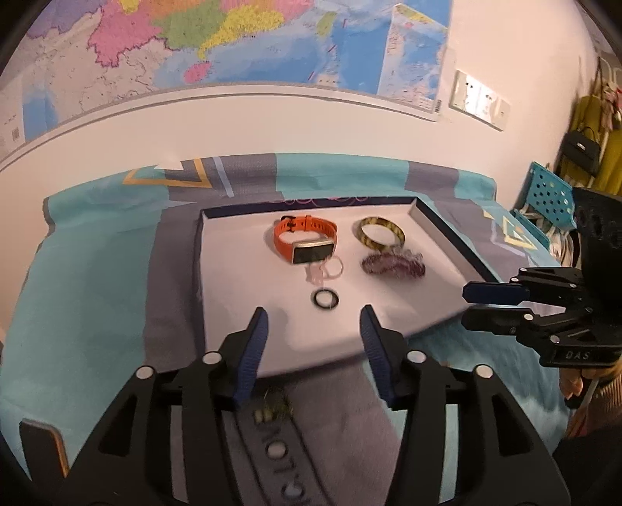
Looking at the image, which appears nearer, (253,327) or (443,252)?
(253,327)

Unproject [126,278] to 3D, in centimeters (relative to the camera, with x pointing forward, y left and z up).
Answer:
(18.7, 19.0, -2.8)

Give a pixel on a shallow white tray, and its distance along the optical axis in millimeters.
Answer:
(241, 280), 210 millimeters

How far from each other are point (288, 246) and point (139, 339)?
0.528 feet

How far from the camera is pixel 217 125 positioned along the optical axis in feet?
0.945

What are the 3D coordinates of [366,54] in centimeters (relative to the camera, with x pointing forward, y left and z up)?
(27.0, -8.2, 30.3)

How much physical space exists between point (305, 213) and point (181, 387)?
242 mm

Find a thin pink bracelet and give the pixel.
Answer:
(329, 269)

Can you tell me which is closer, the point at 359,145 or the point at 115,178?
the point at 115,178

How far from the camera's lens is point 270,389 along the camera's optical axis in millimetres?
144

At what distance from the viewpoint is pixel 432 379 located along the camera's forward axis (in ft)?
0.205

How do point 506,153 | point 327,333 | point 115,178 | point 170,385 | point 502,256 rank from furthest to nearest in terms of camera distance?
point 506,153 > point 502,256 > point 115,178 > point 327,333 > point 170,385

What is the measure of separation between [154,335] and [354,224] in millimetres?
254

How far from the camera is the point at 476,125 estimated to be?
1.352ft

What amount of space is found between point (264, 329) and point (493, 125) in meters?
0.680

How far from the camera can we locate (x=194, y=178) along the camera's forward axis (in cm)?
30.7

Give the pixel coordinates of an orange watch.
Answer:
(305,239)

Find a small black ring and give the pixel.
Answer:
(325,299)

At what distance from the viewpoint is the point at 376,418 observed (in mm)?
136

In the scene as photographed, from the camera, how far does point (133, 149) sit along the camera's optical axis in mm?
256

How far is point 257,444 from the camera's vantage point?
0.113m

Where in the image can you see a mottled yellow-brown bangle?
(381, 234)
